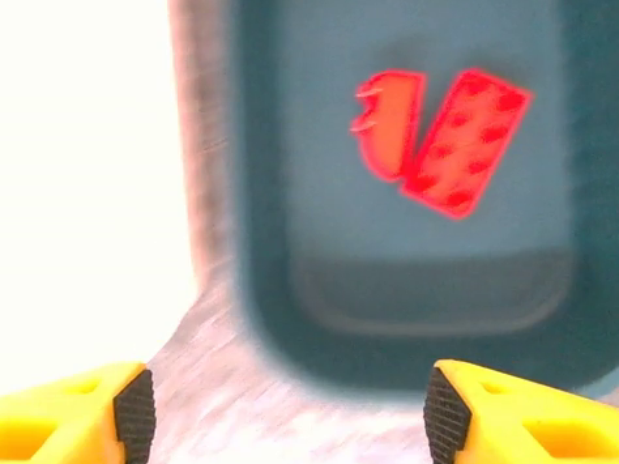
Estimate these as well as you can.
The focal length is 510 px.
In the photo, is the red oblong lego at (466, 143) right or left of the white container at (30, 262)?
Right
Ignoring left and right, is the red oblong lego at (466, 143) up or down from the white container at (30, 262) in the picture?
Up
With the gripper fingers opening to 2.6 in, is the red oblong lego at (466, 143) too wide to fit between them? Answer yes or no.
No
